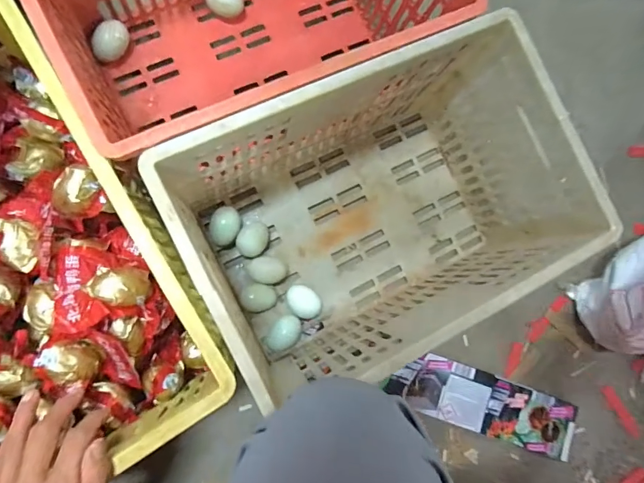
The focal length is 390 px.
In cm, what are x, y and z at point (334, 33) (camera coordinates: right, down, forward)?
(2.1, -35.6, 66.9)

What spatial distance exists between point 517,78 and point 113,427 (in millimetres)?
627

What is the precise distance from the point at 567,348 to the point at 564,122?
0.441 meters

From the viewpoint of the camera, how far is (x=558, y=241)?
520mm

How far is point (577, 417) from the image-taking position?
693 mm

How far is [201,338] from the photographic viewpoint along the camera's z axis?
1.218 feet

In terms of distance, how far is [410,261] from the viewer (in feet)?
2.158

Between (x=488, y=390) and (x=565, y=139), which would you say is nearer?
(x=565, y=139)

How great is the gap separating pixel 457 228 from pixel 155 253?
0.503 metres

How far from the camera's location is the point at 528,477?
0.664m

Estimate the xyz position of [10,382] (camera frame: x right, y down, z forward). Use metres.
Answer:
(-0.312, 0.142, 0.384)

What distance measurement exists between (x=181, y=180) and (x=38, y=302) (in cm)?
19.8

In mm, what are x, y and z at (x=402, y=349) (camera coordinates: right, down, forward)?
(86, 115, 413)

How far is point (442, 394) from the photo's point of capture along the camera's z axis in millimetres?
651

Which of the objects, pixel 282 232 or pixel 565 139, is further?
pixel 282 232

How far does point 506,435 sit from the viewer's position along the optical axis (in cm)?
66.5

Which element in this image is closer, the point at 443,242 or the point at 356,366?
the point at 356,366

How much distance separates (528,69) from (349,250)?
34.4 cm

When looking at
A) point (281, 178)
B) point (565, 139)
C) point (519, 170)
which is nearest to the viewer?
point (565, 139)

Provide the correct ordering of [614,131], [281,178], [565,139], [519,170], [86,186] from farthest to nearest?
[614,131] > [281,178] > [519,170] > [565,139] > [86,186]

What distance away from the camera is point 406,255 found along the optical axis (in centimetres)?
65.7

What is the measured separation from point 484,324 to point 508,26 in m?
0.451

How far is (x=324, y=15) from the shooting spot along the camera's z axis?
0.666m
